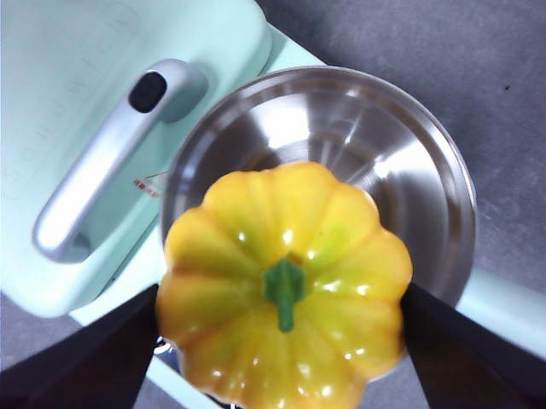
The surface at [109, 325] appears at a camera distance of 9.4 centimetres.
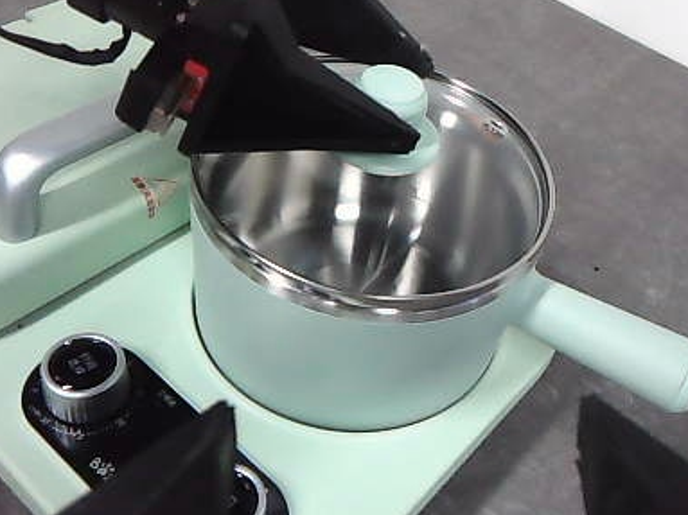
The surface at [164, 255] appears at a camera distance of 41.7 centimetres.
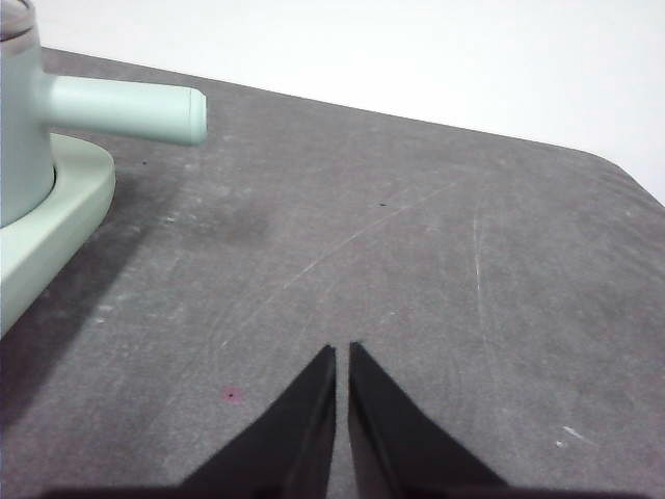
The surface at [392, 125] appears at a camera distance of 66.8 centimetres.
